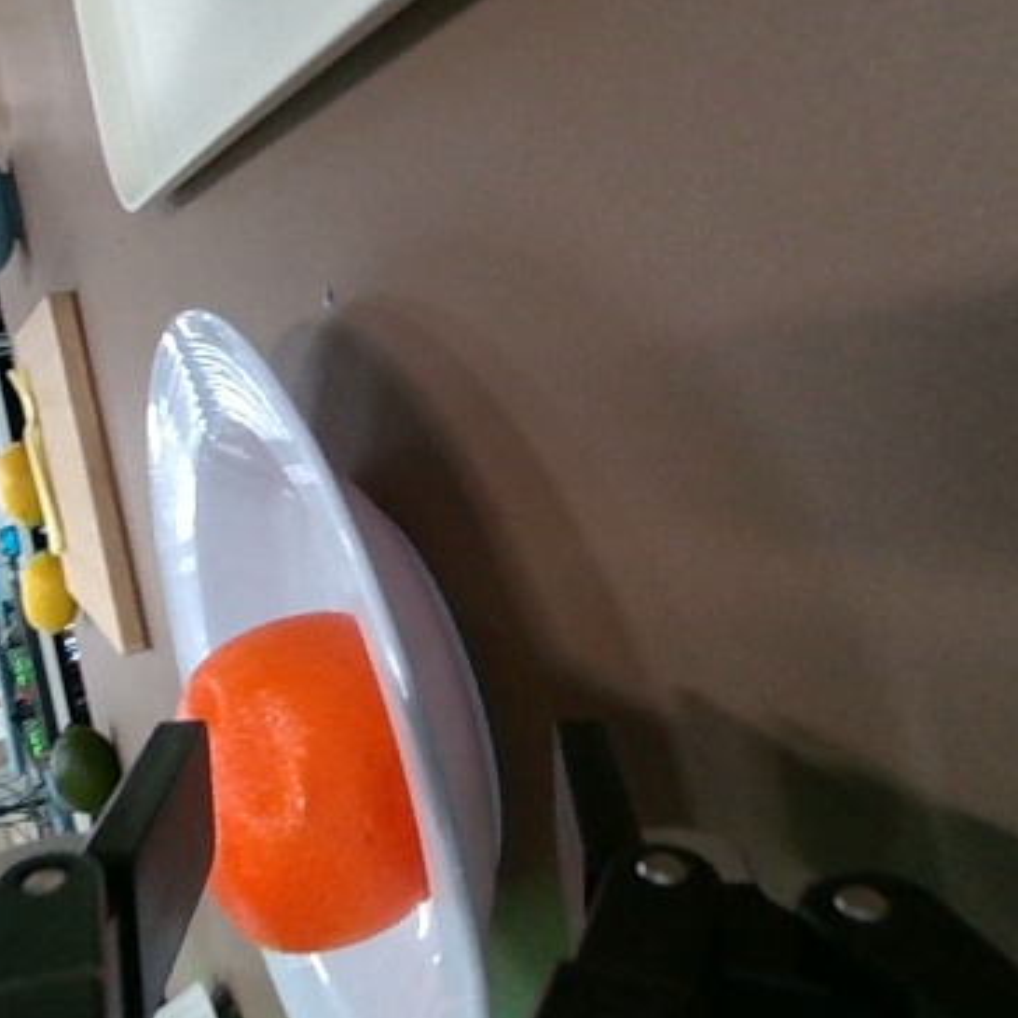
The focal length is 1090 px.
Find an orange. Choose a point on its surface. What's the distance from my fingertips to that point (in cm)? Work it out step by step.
Where the fingertips would meet: at (380, 767), depth ≈ 16.4 cm
Orange: at (317, 837), depth ≈ 20.6 cm
Forward = object depth − fingertip depth = 20.6 − 16.4 = 4.2 cm
Right of the fingertips ≈ -1.5 cm
Down from the fingertips ≈ 2.9 cm
Total distance = √(forward² + right² + down²) = √(4.2² + (-1.5)² + 2.9²) = 5.3 cm
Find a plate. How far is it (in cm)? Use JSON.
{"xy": [261, 538], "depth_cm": 31.4}
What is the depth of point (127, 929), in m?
0.120
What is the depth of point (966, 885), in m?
0.125
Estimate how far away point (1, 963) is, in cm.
9.8
